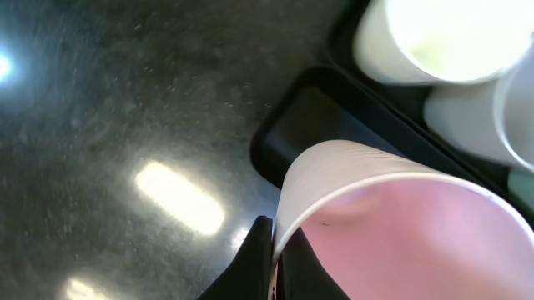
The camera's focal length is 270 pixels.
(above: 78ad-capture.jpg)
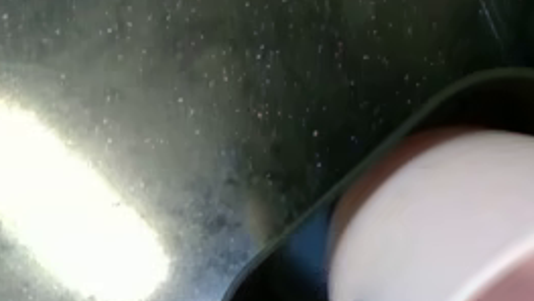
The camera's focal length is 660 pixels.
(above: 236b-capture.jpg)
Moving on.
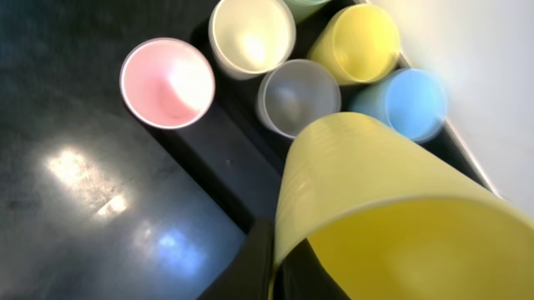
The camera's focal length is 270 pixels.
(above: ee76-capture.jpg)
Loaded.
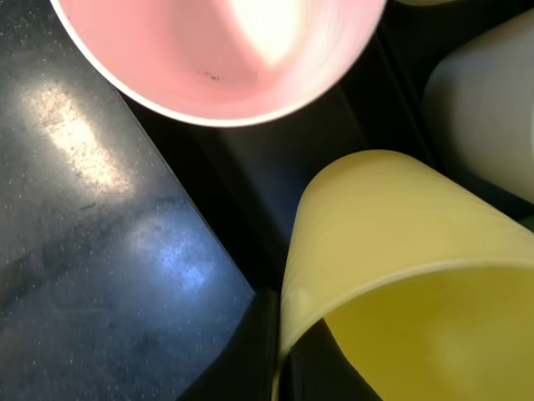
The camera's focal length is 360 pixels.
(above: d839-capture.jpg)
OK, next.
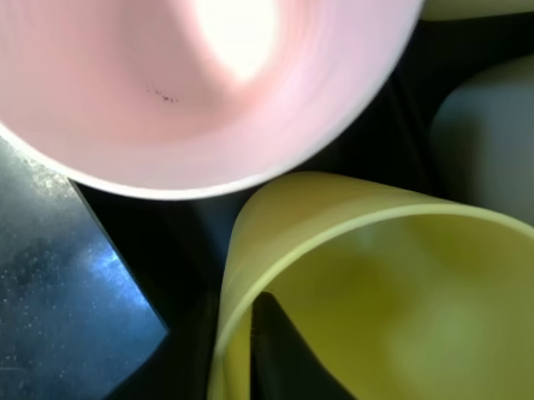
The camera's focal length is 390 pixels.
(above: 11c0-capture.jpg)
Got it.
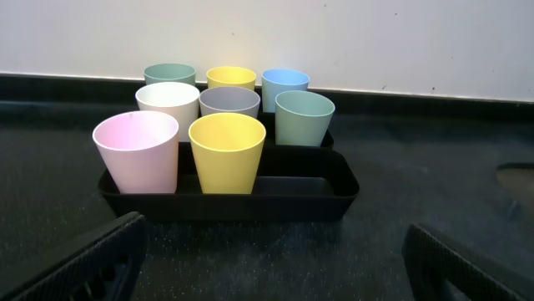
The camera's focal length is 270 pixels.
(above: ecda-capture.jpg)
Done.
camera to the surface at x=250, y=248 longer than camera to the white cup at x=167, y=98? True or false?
False.

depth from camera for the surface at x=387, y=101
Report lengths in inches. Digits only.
19.8

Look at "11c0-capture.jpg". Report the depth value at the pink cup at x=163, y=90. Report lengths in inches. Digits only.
5.0

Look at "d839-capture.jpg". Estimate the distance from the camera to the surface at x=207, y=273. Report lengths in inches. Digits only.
7.3

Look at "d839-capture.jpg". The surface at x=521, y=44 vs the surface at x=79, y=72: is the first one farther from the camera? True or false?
False.

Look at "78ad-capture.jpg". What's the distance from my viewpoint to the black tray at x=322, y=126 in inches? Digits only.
8.8

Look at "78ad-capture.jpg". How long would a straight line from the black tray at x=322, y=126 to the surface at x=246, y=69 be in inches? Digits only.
3.0

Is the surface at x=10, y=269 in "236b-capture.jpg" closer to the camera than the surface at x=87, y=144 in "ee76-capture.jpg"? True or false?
True.

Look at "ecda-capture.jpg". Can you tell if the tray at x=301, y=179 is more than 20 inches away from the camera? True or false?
False.

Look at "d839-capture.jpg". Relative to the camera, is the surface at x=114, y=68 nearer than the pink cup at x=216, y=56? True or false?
True.

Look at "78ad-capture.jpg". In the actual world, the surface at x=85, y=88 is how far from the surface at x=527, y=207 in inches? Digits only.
14.6

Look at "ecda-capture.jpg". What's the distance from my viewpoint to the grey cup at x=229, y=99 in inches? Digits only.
14.2

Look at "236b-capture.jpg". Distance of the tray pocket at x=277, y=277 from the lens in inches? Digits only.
6.3

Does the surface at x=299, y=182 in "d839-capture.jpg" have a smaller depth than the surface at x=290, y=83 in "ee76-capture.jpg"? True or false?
True.

